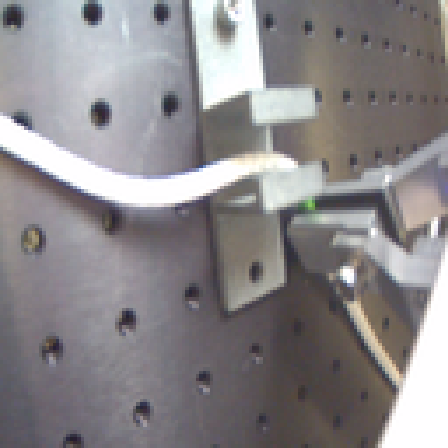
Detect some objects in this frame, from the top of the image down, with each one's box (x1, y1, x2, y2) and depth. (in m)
metal bracket: [189, 0, 322, 312]; 0.108 m
white cable: [0, 116, 298, 206]; 0.101 m
white cable: [343, 301, 402, 388]; 0.187 m

